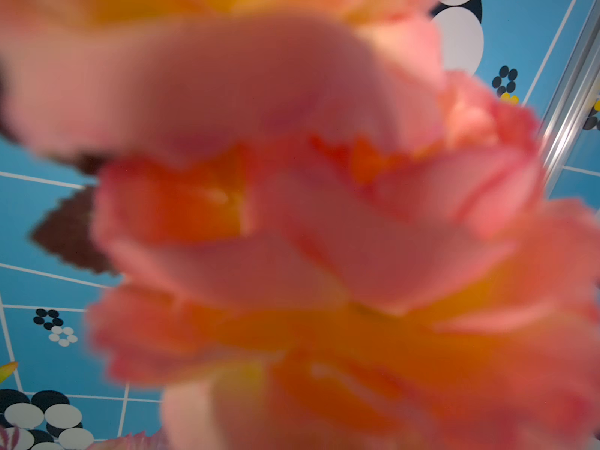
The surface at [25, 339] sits 413 millimeters from the camera.
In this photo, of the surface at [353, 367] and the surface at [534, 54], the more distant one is the surface at [534, 54].
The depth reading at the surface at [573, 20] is 312 millimeters.
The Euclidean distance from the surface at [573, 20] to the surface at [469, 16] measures 149 millimeters.
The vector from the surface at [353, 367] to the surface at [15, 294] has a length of 525 millimeters.
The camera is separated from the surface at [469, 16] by 309 millimeters.
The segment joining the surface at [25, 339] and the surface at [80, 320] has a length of 81 millimeters.
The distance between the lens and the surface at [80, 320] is 415 millimeters.
